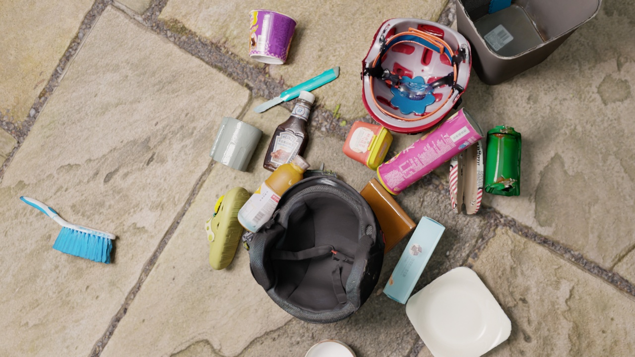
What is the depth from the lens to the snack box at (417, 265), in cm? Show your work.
Edges: (434, 220), (392, 299)
Physical size across the line of sight: about 18.1 cm
Apparent size = sqrt((434 - 392)^2 + (299 - 220)^2) = 89 px
Focal length: about 460 px
Distance from the camera = focal length * physical size / apparent size = 460 * 18.1 / 89 = 93.6 cm
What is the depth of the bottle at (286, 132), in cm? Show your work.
Edges: (303, 90), (272, 171)
Physical size across the line of sight: about 19.6 cm
Apparent size = sqrt((303 - 272)^2 + (171 - 90)^2) = 87 px
Distance from the camera = focal length * physical size / apparent size = 460 * 19.6 / 87 = 103.6 cm
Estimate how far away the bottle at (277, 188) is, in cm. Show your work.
Edges: (303, 158), (243, 226)
Physical size across the line of sight: about 19.4 cm
Apparent size = sqrt((303 - 243)^2 + (226 - 158)^2) = 91 px
Distance from the camera = focal length * physical size / apparent size = 460 * 19.4 / 91 = 98.1 cm
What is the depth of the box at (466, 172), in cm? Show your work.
Edges: (471, 145), (471, 214)
Physical size across the line of sight: about 13.9 cm
Apparent size = 214 - 145 = 69 px
Distance from the camera = focal length * physical size / apparent size = 460 * 13.9 / 69 = 92.7 cm
